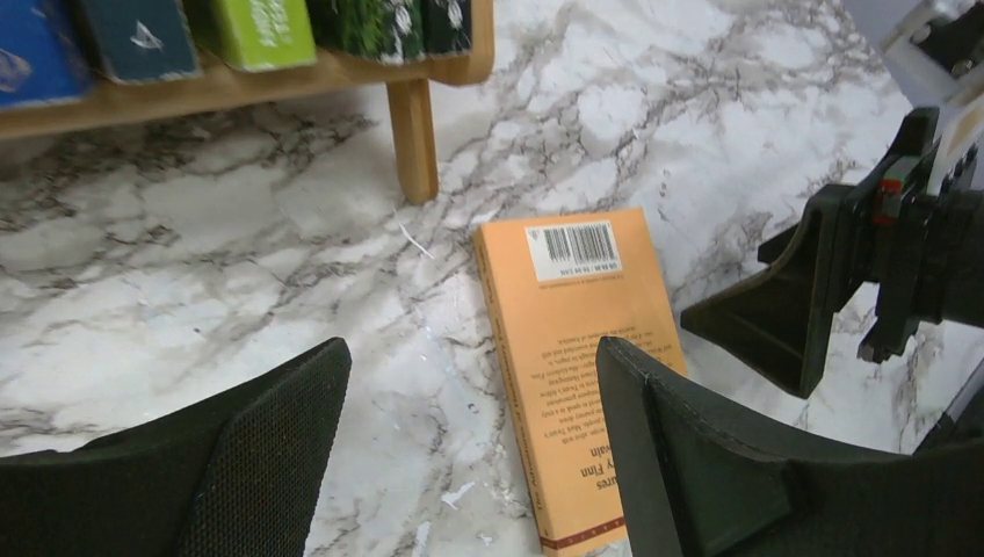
How far must the fingertips go to be at the orange book at <569, 267> in millimeters? Reply in plain English.
=> Distance from the fingertips to the orange book at <569, 267>: 148 millimeters.
Give the lateral move that would center the gripper on the green book at <254, 31>. Give it in millimeters. Use a full sentence.
=> The lateral shift required before the jaws line up with the green book at <254, 31> is 64 millimeters left.
how much further forward from the fingertips to the green book at <254, 31>
Give it in millimeters. Use a full sentence.
=> The remaining forward travel before the fingers are even with the green book at <254, 31> is 71 millimeters.
